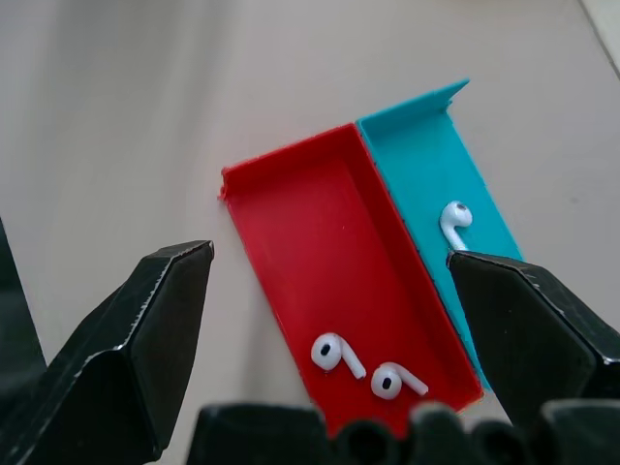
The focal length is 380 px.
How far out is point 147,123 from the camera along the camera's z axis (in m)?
0.203

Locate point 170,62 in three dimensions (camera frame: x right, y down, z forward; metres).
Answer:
(-0.076, -0.094, 0.214)

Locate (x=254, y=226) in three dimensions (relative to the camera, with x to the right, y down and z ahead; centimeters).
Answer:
(-2.6, -0.1, 19.4)

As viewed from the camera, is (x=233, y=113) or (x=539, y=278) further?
(x=233, y=113)

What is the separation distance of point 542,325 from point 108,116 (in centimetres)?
21.3

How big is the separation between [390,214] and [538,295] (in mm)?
127

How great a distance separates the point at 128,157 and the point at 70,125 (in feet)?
0.112

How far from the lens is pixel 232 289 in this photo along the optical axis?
7.47 inches

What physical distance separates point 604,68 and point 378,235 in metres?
0.206

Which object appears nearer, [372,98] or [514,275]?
[514,275]

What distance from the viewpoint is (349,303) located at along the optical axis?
0.195 m

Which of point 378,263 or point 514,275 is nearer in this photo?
point 514,275

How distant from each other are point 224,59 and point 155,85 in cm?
4.2

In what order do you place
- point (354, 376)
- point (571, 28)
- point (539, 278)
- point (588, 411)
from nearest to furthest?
point (588, 411)
point (539, 278)
point (354, 376)
point (571, 28)

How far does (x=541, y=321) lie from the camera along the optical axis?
0.066 metres

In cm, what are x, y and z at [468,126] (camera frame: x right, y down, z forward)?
(10.1, -6.3, 23.3)

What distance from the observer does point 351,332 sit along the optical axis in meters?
0.192

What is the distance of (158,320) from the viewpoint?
0.213 ft

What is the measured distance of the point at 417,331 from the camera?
0.643ft

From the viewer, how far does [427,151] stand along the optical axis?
22.4cm

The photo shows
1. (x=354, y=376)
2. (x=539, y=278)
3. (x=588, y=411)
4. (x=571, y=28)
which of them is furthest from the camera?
(x=571, y=28)

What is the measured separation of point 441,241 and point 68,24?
0.239 m

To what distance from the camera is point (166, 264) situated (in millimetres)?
74
